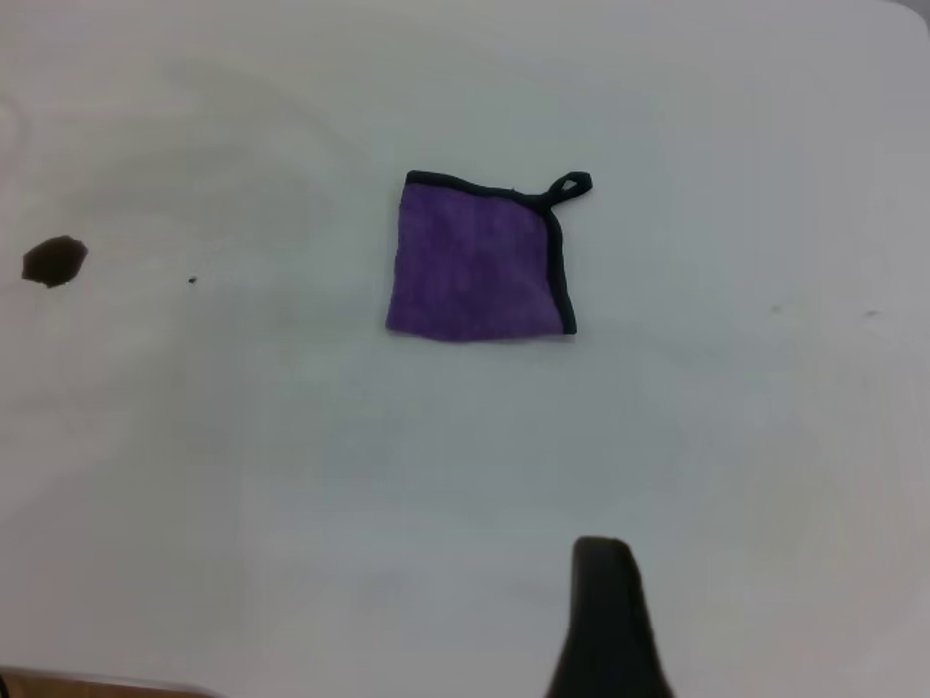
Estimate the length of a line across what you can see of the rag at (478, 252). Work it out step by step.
Actual size ≈ 10.7 cm
Opposite edges: (398, 244), (563, 262)
Size in pixels = √((563 - 398)² + (262 - 244)²) = 166 px
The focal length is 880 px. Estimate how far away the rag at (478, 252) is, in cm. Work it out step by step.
Depth = focal length · actual size / size in pixels = 880 · 10.7 / 166 = 56.7 cm
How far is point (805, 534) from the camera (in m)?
0.484
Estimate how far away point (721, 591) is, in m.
0.468
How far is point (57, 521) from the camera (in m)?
0.487
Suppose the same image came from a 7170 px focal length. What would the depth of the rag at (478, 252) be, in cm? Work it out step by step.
Depth = focal length · actual size / size in pixels = 7170 · 10.7 / 166 = 462.2 cm
